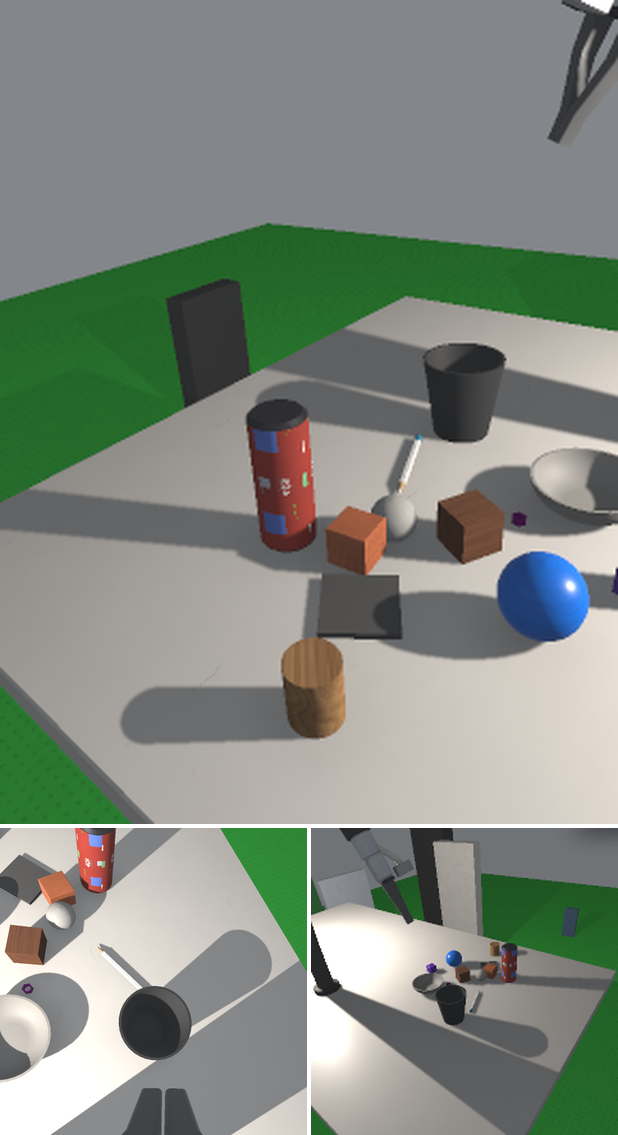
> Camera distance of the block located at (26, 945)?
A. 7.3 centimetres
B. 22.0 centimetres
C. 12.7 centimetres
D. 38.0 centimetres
D. 38.0 centimetres
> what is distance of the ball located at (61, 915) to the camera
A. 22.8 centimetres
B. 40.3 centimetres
B. 40.3 centimetres
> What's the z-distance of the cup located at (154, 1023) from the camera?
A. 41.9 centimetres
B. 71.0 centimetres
A. 41.9 centimetres
